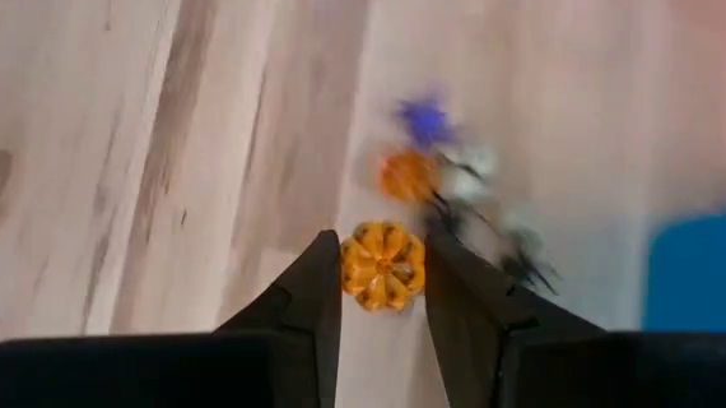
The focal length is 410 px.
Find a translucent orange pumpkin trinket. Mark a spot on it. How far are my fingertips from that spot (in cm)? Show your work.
Where the fingertips would meet: pixel (390, 248), depth ~ 10.9 cm
Translucent orange pumpkin trinket: pixel (384, 253), depth ~ 10.5 cm
Ahead = object depth - fingertip depth = 10.5 - 10.9 = -0.4 cm
Right of the fingertips ~ -0.2 cm
Down from the fingertips ~ 0.1 cm
Distance = sqrt(ahead**2 + right**2 + down**2) = sqrt((-0.4)**2 + (-0.2)**2 + 0.1**2) = 0.5 cm
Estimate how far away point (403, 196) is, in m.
0.182
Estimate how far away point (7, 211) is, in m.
0.174
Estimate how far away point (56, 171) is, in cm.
17.7
